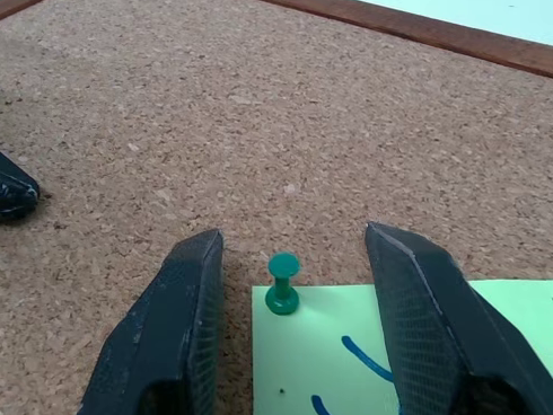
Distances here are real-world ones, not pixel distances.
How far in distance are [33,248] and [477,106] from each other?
0.468 ft

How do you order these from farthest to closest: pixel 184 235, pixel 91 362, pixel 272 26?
1. pixel 272 26
2. pixel 184 235
3. pixel 91 362

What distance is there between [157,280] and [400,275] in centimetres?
4.2

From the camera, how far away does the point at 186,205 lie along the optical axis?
0.404 ft

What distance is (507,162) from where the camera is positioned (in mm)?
133

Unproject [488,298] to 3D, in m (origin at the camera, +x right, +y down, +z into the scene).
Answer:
(0.047, 0.020, 0.103)

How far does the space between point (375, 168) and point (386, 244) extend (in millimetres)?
48

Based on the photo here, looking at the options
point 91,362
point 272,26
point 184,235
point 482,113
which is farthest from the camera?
point 272,26

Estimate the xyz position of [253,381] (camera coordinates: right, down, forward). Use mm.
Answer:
(-5, 35, 92)

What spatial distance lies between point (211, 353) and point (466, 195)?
8.3cm

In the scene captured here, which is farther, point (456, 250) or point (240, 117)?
point (240, 117)

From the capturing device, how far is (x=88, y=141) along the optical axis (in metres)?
0.143

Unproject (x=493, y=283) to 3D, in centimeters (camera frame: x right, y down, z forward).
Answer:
(5.0, 1.8, 10.6)

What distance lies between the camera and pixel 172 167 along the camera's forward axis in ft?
0.439

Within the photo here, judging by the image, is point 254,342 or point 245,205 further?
point 245,205

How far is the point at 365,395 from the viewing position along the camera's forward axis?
0.090m

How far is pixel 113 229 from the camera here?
11.8 centimetres

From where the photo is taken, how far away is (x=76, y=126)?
0.148 metres

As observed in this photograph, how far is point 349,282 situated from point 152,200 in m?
0.058

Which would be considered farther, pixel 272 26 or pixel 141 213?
pixel 272 26

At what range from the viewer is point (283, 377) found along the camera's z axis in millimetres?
92

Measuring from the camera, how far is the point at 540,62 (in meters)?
0.165
